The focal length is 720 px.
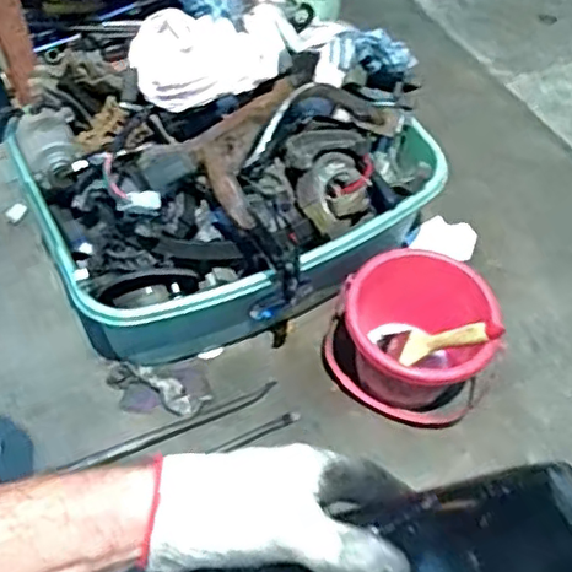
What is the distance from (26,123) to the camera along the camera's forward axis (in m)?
0.817

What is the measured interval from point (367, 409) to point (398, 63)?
391 mm

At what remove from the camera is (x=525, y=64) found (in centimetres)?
120.0

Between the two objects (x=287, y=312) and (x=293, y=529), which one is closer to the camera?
(x=293, y=529)

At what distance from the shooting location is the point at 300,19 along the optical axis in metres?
0.797

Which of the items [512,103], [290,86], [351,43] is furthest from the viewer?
[512,103]

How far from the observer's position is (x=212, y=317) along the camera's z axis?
29.70 inches

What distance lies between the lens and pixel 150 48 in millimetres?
723

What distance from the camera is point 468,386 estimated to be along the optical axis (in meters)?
0.847

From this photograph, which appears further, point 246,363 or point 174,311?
point 246,363

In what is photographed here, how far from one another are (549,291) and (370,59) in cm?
37.7

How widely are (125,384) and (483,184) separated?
0.554m

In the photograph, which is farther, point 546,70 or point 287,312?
point 546,70

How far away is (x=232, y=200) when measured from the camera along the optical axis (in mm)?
652

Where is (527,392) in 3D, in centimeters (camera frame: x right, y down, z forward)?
(27.0, 11.8, 84.5)

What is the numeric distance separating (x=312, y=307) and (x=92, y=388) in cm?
27.7

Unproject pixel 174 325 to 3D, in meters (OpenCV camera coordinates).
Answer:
(-0.114, 0.040, 0.736)

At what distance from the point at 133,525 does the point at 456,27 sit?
1.086 meters

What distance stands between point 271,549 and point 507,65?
1.045m

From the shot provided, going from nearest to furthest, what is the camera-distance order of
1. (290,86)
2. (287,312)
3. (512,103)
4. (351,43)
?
(290,86), (351,43), (287,312), (512,103)

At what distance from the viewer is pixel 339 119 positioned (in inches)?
31.76

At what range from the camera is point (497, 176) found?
1025 millimetres

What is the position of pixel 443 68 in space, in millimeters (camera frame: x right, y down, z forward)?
(248, -344, 1134)
